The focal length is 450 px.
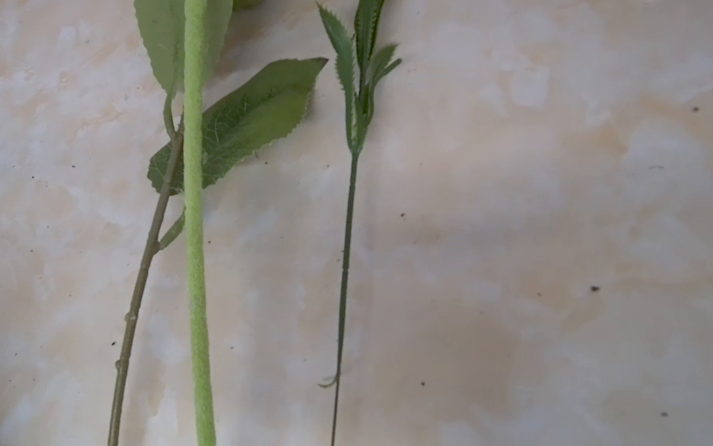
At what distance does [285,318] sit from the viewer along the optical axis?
7.23 inches

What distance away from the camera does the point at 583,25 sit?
20.8 cm

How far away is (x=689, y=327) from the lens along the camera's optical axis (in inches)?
6.69

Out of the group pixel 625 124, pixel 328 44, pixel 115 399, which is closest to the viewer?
pixel 115 399

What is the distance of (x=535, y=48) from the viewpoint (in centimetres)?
20.8

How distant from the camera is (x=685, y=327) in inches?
6.69

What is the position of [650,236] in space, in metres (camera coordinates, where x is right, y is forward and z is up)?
(0.097, 0.180, -0.006)

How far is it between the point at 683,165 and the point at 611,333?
60 mm

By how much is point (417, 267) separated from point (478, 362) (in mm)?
39

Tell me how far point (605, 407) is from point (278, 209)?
0.447 feet

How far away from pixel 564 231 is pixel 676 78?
0.213 ft

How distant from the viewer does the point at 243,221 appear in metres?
0.199

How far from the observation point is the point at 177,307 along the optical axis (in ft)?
0.625

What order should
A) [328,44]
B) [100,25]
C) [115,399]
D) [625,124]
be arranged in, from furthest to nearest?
[100,25] > [328,44] > [625,124] > [115,399]

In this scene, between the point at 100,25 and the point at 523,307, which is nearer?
the point at 523,307

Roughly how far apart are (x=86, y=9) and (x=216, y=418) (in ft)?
0.766

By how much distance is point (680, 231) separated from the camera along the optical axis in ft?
0.589

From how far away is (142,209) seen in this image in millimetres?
208

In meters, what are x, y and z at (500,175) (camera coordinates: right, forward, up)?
(0.053, 0.193, 0.016)

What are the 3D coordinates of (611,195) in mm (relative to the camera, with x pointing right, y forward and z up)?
(87, 186, 7)

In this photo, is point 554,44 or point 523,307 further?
point 554,44

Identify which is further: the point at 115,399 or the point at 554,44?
the point at 554,44

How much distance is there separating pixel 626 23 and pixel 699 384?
0.125 meters
